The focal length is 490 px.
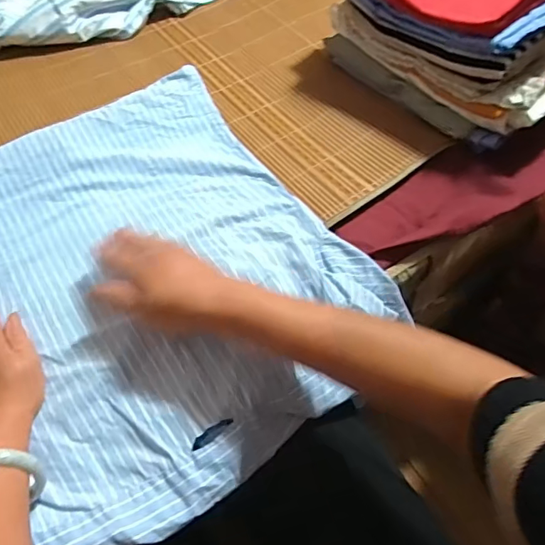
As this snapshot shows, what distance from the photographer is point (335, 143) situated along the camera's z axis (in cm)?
64.3

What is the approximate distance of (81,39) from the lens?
745 millimetres

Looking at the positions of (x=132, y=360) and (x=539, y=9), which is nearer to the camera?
(x=132, y=360)

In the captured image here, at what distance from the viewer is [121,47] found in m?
0.759

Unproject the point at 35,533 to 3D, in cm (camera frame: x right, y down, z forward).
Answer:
(-18.9, 20.7, 38.4)

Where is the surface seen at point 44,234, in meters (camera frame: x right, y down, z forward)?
(-0.263, -0.043, 0.545)

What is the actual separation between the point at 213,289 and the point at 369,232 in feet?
0.753

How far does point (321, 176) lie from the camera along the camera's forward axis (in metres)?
0.610

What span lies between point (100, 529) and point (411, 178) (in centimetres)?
49.6

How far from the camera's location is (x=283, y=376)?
0.460 m

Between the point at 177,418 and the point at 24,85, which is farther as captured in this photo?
the point at 24,85

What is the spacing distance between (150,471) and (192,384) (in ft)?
0.267

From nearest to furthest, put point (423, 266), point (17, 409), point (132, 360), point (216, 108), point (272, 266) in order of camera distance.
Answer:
1. point (17, 409)
2. point (132, 360)
3. point (272, 266)
4. point (423, 266)
5. point (216, 108)

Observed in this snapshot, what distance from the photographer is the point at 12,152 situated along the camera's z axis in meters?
0.583

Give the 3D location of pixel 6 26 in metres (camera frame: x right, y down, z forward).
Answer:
(-0.396, -0.367, 0.690)

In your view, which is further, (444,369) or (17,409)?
(17,409)

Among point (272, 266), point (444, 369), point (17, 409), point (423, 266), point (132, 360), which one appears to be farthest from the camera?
point (423, 266)

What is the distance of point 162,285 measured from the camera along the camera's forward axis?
43.0cm

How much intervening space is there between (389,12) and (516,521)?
0.573 meters

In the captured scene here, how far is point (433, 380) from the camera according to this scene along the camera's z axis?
36.5cm

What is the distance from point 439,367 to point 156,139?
0.450 m

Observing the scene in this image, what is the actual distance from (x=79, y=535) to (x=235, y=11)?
2.573ft

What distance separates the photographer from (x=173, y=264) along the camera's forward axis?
44.5 centimetres
